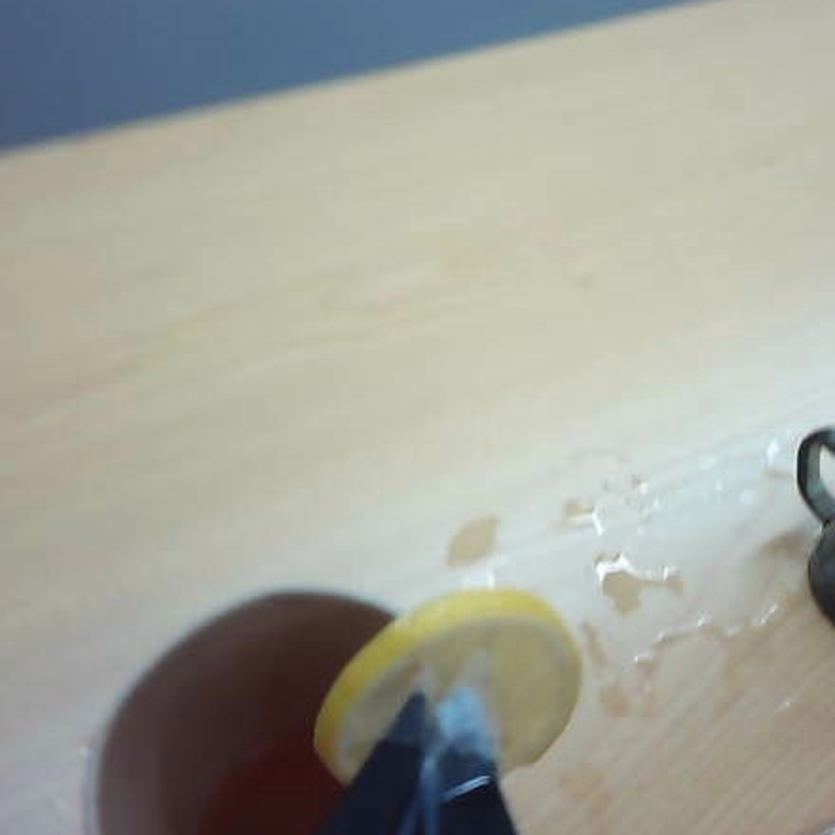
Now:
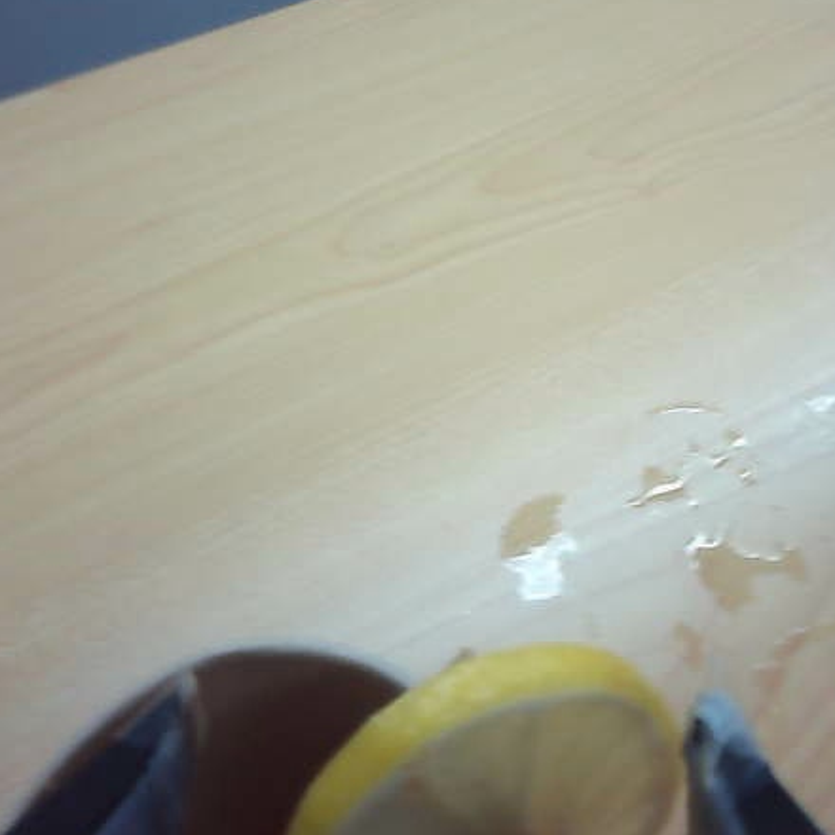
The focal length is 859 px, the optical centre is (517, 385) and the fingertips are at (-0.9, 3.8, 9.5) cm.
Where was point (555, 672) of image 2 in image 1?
[508, 603]
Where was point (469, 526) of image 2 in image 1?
[424, 536]
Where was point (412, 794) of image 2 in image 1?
[413, 673]
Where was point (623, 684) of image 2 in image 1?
[548, 619]
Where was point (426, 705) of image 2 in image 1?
[426, 616]
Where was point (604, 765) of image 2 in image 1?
[530, 671]
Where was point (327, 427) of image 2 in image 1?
[312, 449]
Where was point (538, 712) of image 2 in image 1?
[495, 628]
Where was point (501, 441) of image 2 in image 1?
[453, 471]
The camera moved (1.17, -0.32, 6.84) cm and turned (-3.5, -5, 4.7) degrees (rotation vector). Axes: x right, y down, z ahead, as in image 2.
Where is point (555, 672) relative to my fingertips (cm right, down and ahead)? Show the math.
In image 1: (508, 603)
Lens distortion: small
Corrected for the turn = (508, 603) rotated by (3.5, 5, -4.7) degrees = (598, 546)
Disparity in y = 546 - 672 = -126 px
Pixels from centre = 546 - 385 = 161 px
Depth = (focal length * move down - pixels from centre * move ahead) / disparity = (859 * (-0.32) - 161 * 6.84) / (-126) = (-274.88 - 1101.24) / (-126) = -1376.12 / (-126) = 10.9 cm
Right of the camera = (x - centre x) * depth / focal length = (555 - 517) * 10.9 / 859 = 0.5 cm
Down from the camera = (y - centre y) * depth / focal length = (672 - 385) * 10.9 / 859 = 3.6 cm
Offset = (right, down, depth) - fingertips = (0.5, 3.6, 10.9) - (-0.9, 3.8, 9.5) = (1.4, -0.2, 1.4) cm
Between the fingers? maybe
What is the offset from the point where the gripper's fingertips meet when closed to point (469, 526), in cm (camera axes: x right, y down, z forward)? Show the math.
In image 1: (424, 536)
Lens distortion: small
Corrected for the turn = (424, 536) rotated by (3.5, 5, -4.7) degrees = (510, 486)
Disparity in x = 510 - 469 = 41 px
Pixels from centre = 510 - 517 = -7 px
Depth = (focal length * move right - pixels from centre * move ahead) / disparity = (859 * 1.17 - (-7) * 6.84) / 41 = (1005.03 - (-47.88)) / 41 = 1052.91 / 41 = 25.7 cm
Right of the camera = (x - centre x) * depth / focal length = (469 - 517) * 25.7 / 859 = -1.4 cm
Down from the camera = (y - centre y) * depth / focal length = (526 - 385) * 25.7 / 859 = 4.2 cm
Offset = (right, down, depth) - fingertips = (-1.4, 4.2, 25.7) - (-0.9, 3.8, 9.5) = (-0.5, 0.4, 16.2) cm
Between the fingers? no
